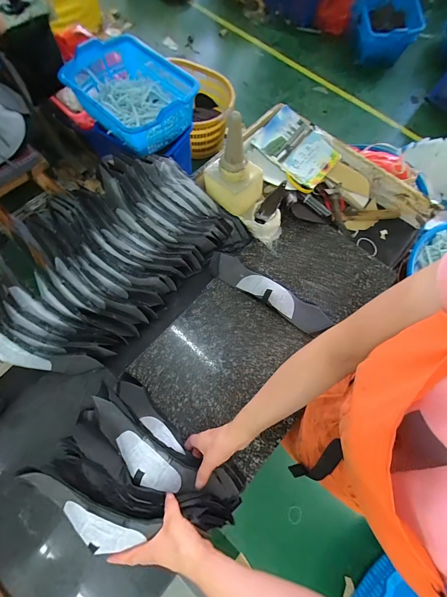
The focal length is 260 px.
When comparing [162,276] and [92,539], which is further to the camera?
[162,276]

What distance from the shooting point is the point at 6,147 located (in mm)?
884

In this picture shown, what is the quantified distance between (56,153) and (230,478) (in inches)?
71.36

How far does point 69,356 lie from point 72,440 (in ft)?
0.494

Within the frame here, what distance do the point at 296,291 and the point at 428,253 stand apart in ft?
1.814

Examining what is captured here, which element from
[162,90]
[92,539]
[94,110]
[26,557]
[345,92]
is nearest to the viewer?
[92,539]

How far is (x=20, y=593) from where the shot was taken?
1.541 ft

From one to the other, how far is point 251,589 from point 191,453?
229mm

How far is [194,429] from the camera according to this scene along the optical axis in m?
0.550

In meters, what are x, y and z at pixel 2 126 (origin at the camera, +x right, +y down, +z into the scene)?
(-0.716, -0.555, 0.854)

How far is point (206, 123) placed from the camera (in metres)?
1.365

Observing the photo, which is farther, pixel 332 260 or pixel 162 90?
pixel 162 90

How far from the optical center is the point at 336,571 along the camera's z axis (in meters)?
1.068

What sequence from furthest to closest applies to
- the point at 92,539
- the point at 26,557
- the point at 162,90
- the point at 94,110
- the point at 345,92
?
the point at 345,92, the point at 162,90, the point at 94,110, the point at 26,557, the point at 92,539

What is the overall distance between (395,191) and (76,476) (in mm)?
936

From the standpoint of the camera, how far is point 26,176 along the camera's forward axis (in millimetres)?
1018

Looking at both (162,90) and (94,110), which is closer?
(94,110)

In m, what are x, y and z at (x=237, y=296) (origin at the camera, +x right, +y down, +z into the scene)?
(0.035, -0.005, 0.646)

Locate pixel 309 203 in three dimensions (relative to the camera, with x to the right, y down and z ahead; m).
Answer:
(0.230, -0.253, 0.706)

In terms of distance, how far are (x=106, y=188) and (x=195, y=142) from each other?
1184 millimetres

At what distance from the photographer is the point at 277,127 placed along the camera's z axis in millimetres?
691

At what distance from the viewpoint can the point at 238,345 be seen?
607 millimetres

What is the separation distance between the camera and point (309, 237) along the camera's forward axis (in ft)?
2.262
